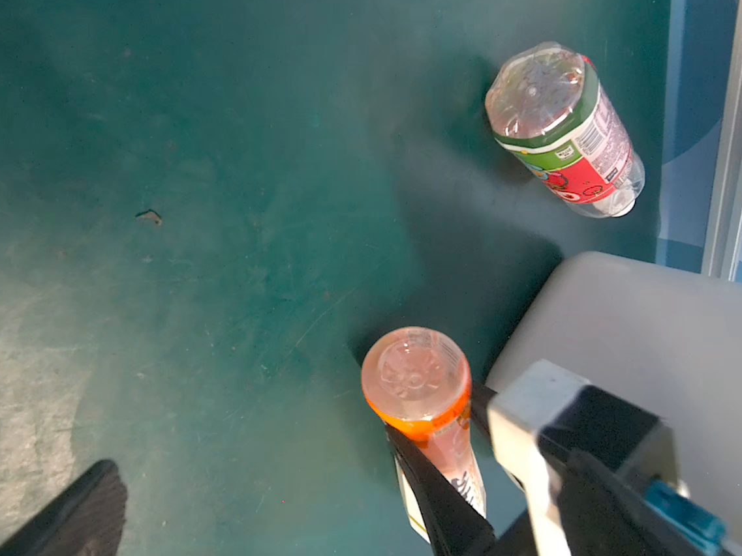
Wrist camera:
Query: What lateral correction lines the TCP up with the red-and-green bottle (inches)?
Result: Seen from the wrist camera, the red-and-green bottle is offset from the fingertips by 5.9 inches to the right.
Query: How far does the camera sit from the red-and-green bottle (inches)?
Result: From the viewpoint of this photo, the red-and-green bottle is 10.3 inches away.
